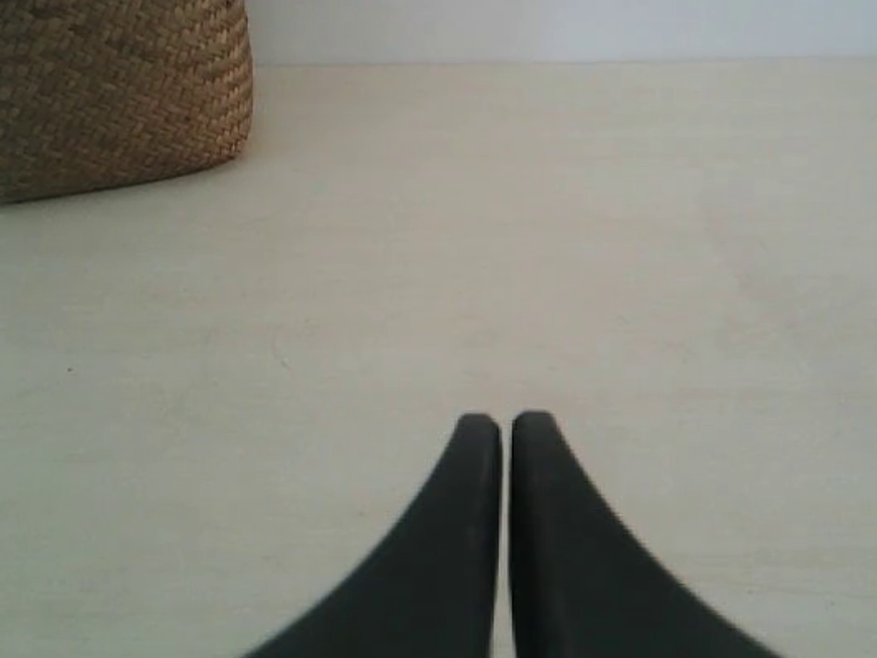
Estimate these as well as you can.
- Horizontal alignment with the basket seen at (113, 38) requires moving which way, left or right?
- The basket seen at (113, 38) is positioned to the gripper's left.
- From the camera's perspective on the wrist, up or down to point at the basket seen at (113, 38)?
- To point straight at the basket seen at (113, 38), the robot's hand shifts in its camera picture up.
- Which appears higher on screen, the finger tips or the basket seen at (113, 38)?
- The basket seen at (113, 38) is higher in the photo.
